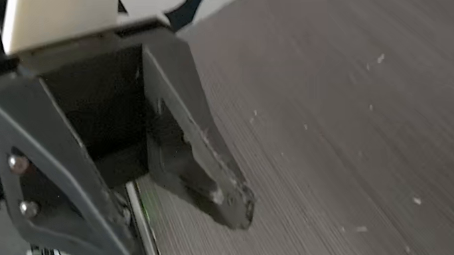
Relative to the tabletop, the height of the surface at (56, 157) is 34 centimeters.
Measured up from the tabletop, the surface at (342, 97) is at 0 centimeters.
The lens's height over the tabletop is 44 centimeters.
